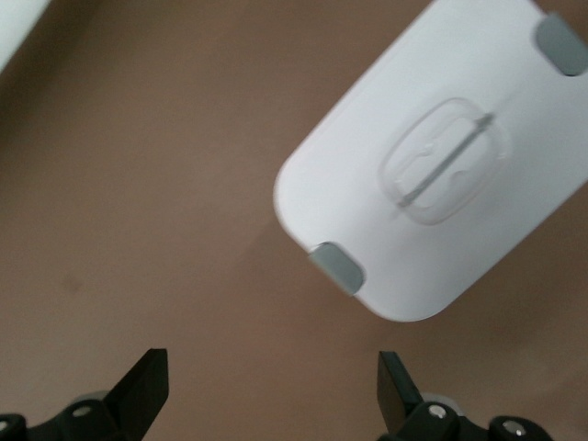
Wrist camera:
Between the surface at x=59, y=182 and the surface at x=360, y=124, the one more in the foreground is the surface at x=360, y=124.
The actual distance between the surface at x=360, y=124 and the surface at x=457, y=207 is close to 5.3 inches.
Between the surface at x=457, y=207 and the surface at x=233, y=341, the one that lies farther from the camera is the surface at x=233, y=341.
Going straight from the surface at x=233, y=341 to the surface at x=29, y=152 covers 16.6 inches.
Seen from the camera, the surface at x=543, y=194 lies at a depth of 14.6 inches.
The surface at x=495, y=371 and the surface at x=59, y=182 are 28.5 inches apart.
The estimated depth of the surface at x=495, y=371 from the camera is 21.3 inches.
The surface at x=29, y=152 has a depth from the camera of 20.8 inches.
